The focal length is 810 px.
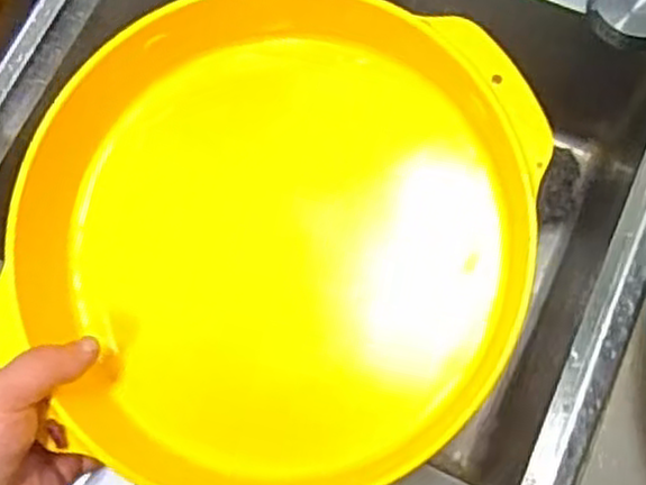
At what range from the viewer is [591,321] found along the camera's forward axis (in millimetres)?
635

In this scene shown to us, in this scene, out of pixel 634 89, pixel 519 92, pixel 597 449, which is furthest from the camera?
pixel 634 89

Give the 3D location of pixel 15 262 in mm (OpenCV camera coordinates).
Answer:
(-184, 11, 484)

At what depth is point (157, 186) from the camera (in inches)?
21.43

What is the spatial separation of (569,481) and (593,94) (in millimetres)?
396

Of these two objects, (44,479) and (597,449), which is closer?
(44,479)

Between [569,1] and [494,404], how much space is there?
407 mm

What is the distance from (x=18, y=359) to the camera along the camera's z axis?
454mm

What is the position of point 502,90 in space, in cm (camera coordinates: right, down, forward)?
(10.2, -8.6, 45.2)

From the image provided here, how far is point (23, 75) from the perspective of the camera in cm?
71.2

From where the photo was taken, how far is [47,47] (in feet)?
2.36

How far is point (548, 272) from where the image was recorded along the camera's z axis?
0.88m

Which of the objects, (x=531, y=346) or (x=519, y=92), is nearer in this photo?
(x=519, y=92)

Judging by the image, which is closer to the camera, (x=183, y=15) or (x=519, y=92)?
(x=519, y=92)

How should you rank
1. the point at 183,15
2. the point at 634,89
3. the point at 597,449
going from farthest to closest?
1. the point at 634,89
2. the point at 597,449
3. the point at 183,15

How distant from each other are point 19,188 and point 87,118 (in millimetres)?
66

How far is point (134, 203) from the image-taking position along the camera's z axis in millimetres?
542

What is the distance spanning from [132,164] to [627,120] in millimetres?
509

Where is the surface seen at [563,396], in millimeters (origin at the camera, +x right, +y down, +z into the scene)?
(183, 117, 622)

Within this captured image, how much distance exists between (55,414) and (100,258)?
0.370ft

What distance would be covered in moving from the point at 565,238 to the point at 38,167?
1.920 ft

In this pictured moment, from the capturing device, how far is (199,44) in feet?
1.69

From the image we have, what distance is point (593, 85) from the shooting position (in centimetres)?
80.7
